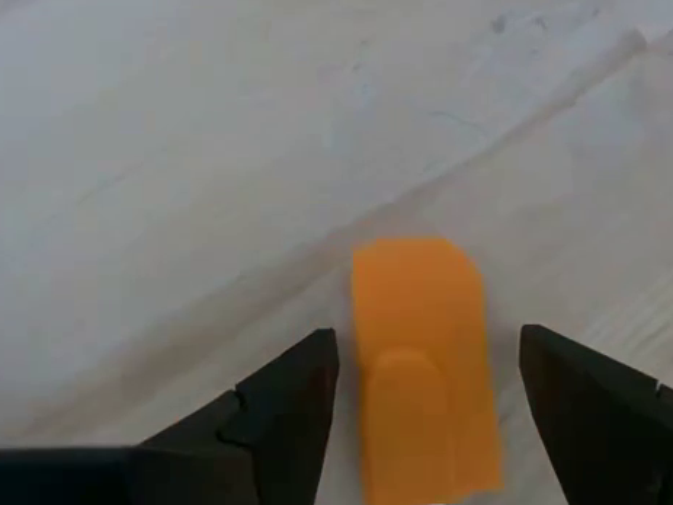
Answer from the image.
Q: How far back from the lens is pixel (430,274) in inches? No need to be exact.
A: Approximately 4 inches.
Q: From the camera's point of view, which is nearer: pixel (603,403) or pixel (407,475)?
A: Pixel (603,403).
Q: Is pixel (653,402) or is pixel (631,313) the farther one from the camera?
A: Pixel (631,313).
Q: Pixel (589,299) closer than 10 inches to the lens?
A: Yes.
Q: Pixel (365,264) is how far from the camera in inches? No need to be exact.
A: Approximately 4 inches.
